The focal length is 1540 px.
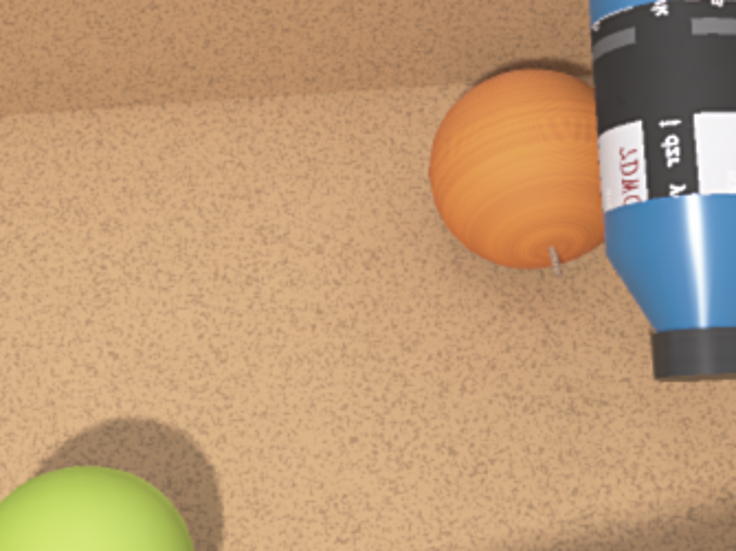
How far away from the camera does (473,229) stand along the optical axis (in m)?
0.491

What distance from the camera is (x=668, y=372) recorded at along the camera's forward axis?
447 mm

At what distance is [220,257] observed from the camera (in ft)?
1.698

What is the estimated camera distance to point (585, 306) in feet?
1.707

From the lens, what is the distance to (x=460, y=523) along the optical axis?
1.560 ft

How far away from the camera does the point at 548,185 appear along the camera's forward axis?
1.558 feet
